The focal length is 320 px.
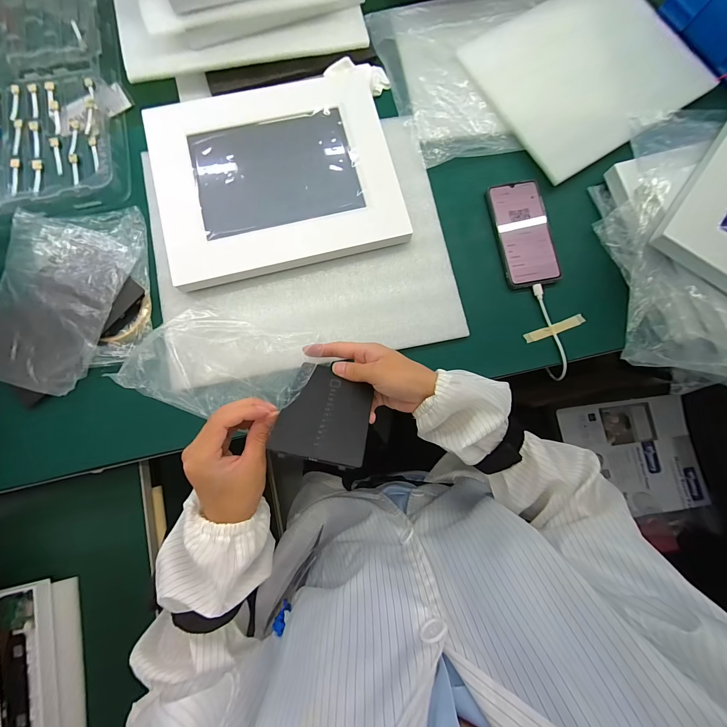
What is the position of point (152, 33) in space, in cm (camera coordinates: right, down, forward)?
(-26.6, -41.6, 40.1)

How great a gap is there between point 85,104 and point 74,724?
78.1 cm

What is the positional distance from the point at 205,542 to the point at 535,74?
723 millimetres

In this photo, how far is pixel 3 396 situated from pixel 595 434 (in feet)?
3.576

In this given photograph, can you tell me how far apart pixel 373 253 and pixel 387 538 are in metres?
0.344

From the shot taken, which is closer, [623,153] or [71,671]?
[71,671]

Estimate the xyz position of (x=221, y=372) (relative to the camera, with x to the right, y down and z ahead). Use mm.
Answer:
(-160, 11, 358)

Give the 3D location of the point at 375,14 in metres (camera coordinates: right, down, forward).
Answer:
(0.017, -0.513, 0.466)

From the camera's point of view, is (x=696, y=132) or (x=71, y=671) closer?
(x=71, y=671)

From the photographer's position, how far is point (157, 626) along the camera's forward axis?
0.301 metres

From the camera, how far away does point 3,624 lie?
14.11 inches

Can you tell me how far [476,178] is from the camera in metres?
0.439

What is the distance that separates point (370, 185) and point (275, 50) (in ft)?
0.809

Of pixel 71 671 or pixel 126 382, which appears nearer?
pixel 126 382

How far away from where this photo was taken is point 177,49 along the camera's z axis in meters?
0.416

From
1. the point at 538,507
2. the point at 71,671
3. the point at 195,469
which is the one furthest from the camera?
the point at 71,671

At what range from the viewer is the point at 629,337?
0.385 m

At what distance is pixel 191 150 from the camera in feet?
1.332

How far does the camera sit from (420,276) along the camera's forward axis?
1.364 feet

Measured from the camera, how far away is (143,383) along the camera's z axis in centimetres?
30.5

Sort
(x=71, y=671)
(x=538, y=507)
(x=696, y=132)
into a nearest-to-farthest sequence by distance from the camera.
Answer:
(x=538, y=507) < (x=71, y=671) < (x=696, y=132)

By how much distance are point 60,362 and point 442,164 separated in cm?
54.6

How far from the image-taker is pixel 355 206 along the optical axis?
40.8 cm
